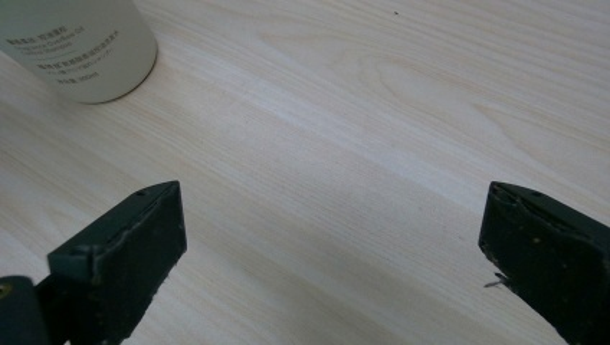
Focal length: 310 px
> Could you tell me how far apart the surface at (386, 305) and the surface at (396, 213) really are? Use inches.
Approx. 2.0 inches.
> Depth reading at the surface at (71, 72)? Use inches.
Approx. 7.3 inches.
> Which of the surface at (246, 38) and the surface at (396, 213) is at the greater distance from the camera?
The surface at (246, 38).
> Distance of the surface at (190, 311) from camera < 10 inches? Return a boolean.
True
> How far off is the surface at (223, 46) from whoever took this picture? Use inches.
Approx. 9.2 inches.
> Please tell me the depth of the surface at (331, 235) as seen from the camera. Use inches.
Approx. 7.1 inches.
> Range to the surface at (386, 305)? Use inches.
Approx. 6.5 inches.
